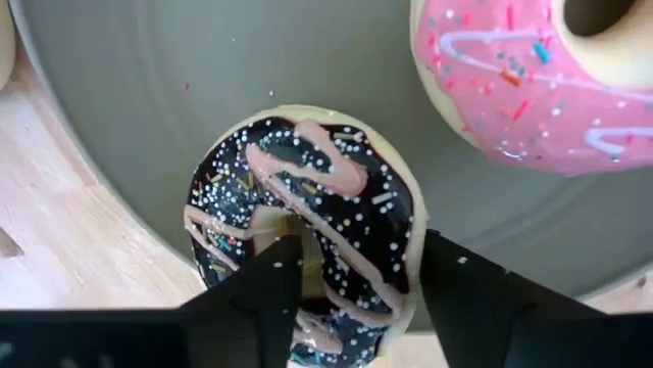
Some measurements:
### the depth at the grey plate at pixel [133, 92]?
4.4 in

### What's the left/right, up/down, in/out move that gets the jaws onto the pink donut at pixel [531, 71]?
right: 1.1 in; up: 2.1 in; back: 1.1 in

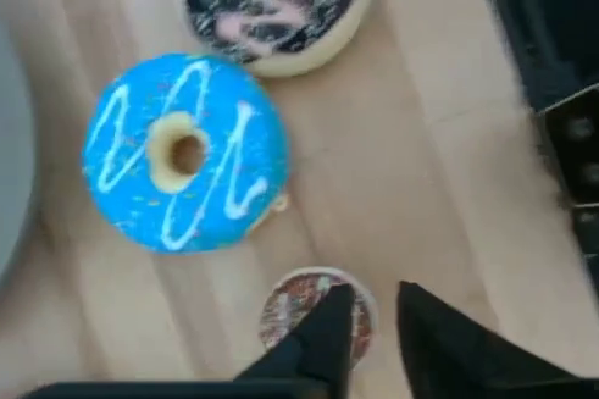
### the depth at the tiny brown donut at pixel [288, 308]?
7.3 in

